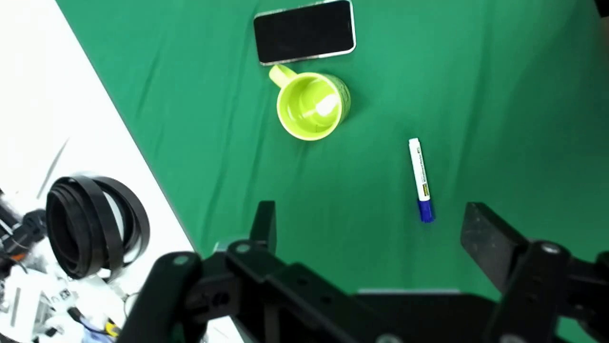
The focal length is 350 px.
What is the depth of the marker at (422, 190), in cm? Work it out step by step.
Real size ≈ 13.0 cm
Edges: (413, 138), (428, 222)
Size in pixels = sqrt((428 - 413)^2 + (222 - 138)^2) = 85 px
Distance = focal length * real size / size in pixels = 350 * 13.0 / 85 = 53.5 cm
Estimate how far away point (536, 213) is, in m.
0.495
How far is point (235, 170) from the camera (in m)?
0.609
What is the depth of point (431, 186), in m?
0.525
